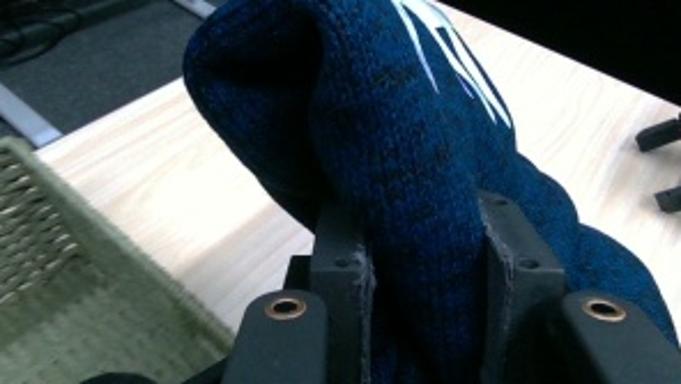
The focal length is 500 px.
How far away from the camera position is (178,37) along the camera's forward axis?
71.81 inches

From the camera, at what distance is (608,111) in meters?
0.538

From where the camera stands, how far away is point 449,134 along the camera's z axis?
8.8cm

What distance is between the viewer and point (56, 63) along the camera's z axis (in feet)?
5.562

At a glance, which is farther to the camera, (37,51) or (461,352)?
(37,51)

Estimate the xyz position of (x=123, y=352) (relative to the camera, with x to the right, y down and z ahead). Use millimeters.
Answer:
(-139, 104, 327)

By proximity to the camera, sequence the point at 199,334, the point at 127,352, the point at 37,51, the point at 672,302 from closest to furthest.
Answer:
the point at 199,334 → the point at 127,352 → the point at 672,302 → the point at 37,51

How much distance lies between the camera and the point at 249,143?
0.108 metres

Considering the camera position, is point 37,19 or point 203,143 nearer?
point 203,143

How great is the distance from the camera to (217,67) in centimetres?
9.8

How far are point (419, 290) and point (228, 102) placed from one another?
0.171 feet

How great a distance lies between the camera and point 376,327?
0.091m

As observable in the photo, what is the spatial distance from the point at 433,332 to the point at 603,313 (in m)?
0.029

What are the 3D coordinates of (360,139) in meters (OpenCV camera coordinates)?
(0.003, -0.009, 0.085)

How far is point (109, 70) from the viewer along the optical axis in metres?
1.684

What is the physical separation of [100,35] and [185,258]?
5.625 ft

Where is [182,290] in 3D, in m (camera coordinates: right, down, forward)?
(-0.071, 0.045, 0.230)

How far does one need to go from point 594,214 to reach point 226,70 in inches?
16.63

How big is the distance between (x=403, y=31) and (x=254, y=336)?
0.057 meters

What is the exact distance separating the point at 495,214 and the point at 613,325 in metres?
0.032

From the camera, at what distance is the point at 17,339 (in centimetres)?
33.2

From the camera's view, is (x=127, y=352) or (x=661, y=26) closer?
(x=127, y=352)

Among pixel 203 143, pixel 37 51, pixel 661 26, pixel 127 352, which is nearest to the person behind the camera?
pixel 127 352
